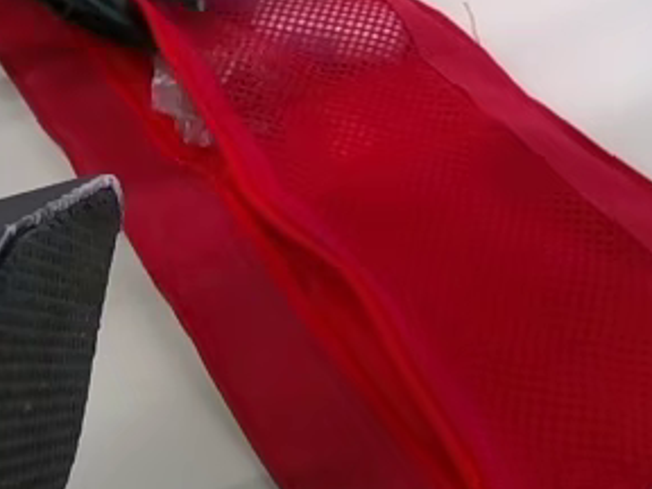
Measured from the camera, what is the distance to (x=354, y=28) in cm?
37.4

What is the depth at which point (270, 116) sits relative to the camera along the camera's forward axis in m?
0.341

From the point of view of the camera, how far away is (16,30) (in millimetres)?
375

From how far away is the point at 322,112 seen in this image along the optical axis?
346mm

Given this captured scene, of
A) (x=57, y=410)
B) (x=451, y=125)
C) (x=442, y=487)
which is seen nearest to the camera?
(x=57, y=410)

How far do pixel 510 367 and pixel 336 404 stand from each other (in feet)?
0.177

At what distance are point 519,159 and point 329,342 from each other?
0.361ft

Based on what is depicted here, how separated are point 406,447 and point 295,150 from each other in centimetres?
12.4

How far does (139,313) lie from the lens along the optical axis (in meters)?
0.285

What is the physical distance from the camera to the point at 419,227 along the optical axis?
307 mm

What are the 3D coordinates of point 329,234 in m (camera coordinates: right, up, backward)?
(0.001, 0.004, -0.298)

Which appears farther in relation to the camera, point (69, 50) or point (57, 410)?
point (69, 50)

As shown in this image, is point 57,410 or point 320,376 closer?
point 57,410

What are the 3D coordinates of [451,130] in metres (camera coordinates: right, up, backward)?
(0.049, 0.045, -0.342)

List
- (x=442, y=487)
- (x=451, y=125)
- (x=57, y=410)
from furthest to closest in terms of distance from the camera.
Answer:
(x=451, y=125)
(x=442, y=487)
(x=57, y=410)

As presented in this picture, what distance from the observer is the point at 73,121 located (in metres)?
0.341

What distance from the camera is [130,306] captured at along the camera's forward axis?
286mm

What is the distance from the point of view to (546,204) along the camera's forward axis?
12.46 inches

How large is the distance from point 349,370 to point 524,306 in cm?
6.1

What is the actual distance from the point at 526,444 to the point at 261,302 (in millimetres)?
92

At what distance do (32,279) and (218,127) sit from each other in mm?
254

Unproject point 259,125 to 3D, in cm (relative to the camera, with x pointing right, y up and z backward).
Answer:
(-2.5, 4.6, -33.7)

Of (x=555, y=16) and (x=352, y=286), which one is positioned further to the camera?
(x=555, y=16)
